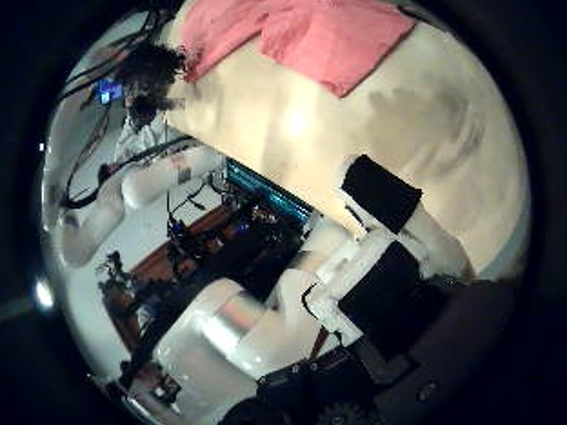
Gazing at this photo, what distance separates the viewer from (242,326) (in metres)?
0.134

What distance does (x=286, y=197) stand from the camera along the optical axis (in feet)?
1.214

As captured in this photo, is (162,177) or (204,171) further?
(204,171)

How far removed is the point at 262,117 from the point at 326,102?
0.122 metres

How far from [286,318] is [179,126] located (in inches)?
27.04

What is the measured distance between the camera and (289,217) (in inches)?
15.77

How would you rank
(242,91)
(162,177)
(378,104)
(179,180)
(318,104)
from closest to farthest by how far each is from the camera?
1. (378,104)
2. (318,104)
3. (242,91)
4. (162,177)
5. (179,180)

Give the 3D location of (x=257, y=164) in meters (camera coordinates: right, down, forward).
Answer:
(-0.059, -0.109, 0.295)

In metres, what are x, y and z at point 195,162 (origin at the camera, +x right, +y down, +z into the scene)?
(-0.262, -0.149, 0.347)

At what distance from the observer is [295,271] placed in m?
0.203

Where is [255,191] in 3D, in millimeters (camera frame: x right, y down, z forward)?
(-89, -66, 426)

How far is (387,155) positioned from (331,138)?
8.5 cm

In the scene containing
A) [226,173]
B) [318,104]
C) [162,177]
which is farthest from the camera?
[226,173]

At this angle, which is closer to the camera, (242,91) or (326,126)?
(326,126)

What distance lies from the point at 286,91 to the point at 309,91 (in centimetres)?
4.1

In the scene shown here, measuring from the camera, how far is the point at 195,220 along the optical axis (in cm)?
153.2

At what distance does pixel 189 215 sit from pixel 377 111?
6.468ft

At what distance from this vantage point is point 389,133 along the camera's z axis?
0.135m

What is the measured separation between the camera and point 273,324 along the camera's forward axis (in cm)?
14.4

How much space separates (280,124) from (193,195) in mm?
356

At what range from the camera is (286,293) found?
181 mm

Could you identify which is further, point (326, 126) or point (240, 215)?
point (240, 215)

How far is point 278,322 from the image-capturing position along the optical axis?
0.148 meters
